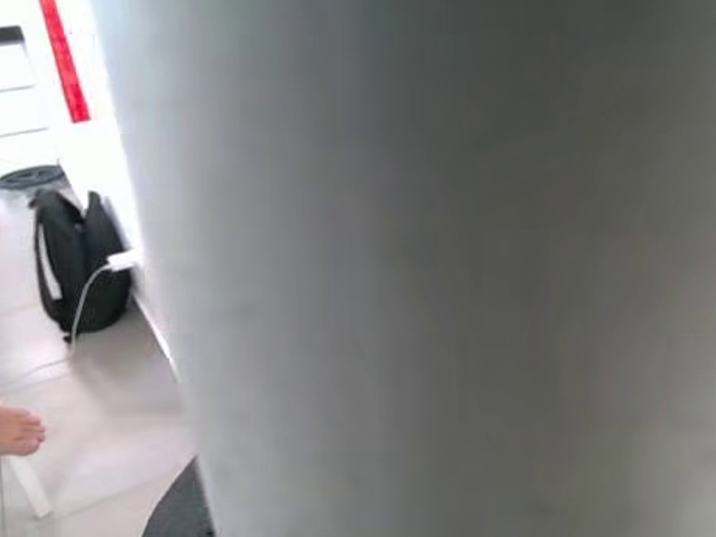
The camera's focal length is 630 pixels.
Q: Along the viewing direction, how far away is the spot at pixel (336, 529)?
A: Approx. 5.6 cm
Q: Depth estimate for the spot at pixel (178, 523), please.
A: Approx. 6.7 cm
Q: What's the camera depth reading for the spot at pixel (579, 232)?
A: Approx. 4.4 cm
